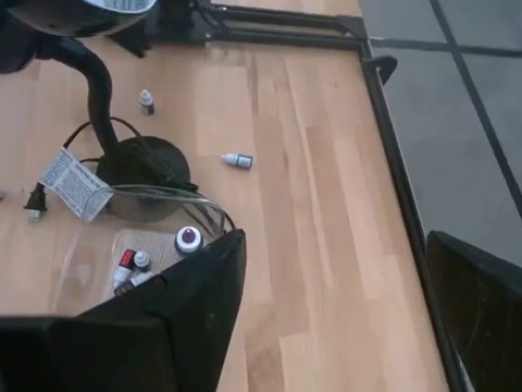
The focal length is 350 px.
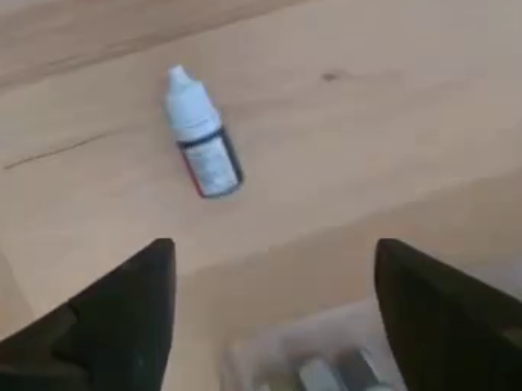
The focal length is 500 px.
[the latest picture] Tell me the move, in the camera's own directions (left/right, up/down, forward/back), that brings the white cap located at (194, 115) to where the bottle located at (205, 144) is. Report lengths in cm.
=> Right 0 centimetres, down 1 centimetre and forward 0 centimetres.
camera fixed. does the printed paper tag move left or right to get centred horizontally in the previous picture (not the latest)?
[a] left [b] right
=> b
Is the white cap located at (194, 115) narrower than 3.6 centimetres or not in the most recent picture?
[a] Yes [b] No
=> a
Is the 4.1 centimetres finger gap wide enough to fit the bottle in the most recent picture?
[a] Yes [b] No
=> a
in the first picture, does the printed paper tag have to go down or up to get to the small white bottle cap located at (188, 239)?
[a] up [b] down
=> b
